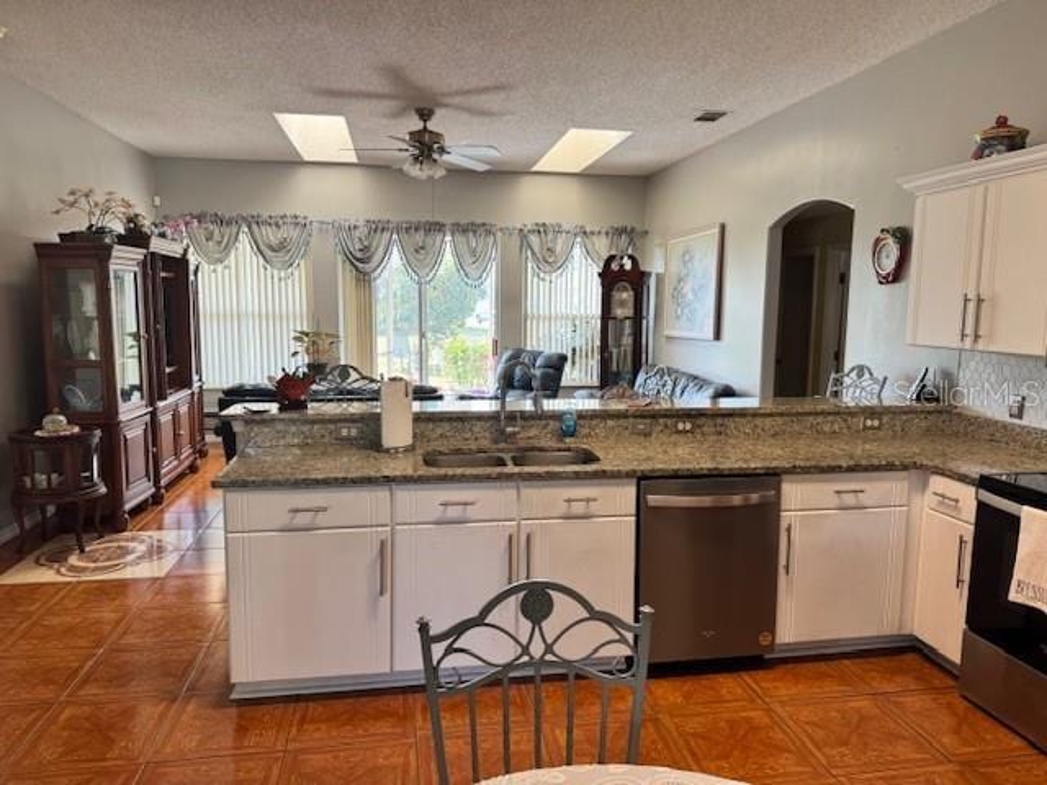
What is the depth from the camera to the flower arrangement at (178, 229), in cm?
692.2
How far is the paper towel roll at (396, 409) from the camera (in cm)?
308.2
